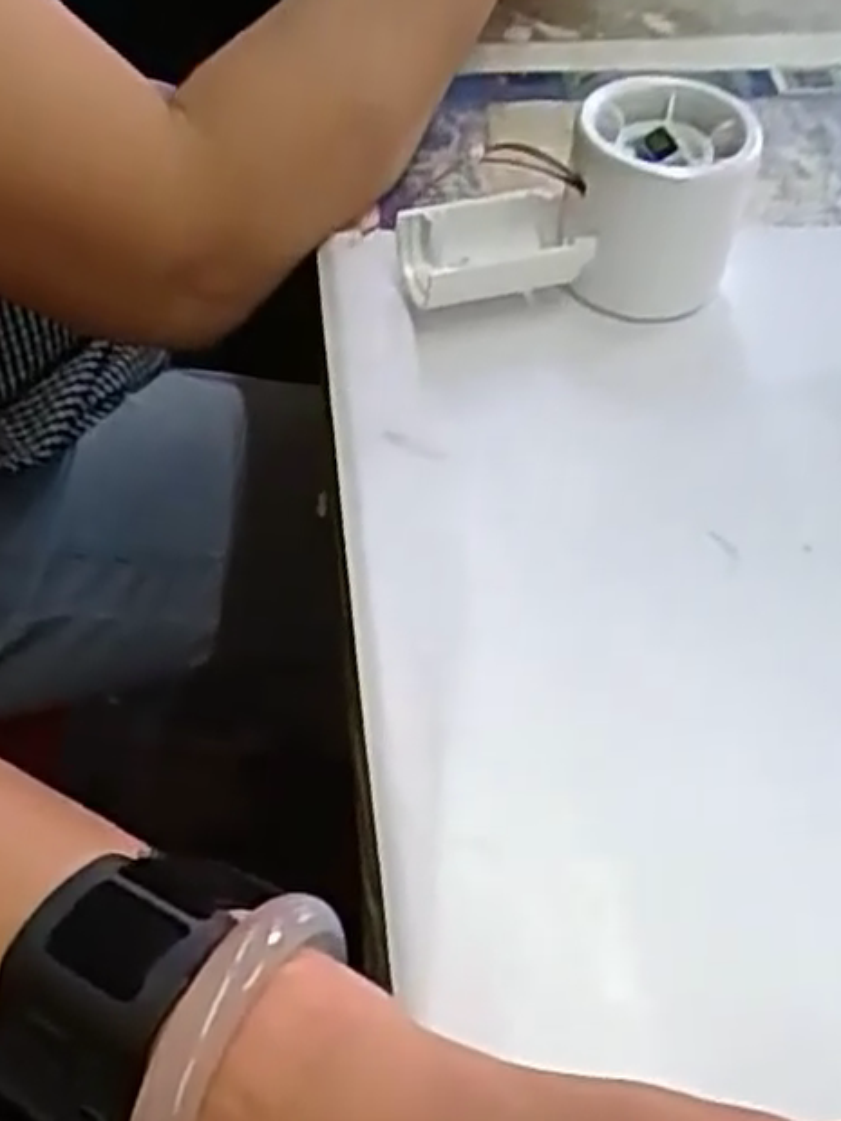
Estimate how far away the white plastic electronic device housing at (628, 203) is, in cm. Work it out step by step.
Endpoints: (396, 220), (741, 220)
True size: about 11.3 cm
Size in pixels = 741 - 396 = 345 px
Focal length: about 1250 px
Distance = focal length * true size / size in pixels = 1250 * 11.3 / 345 = 40.9 cm
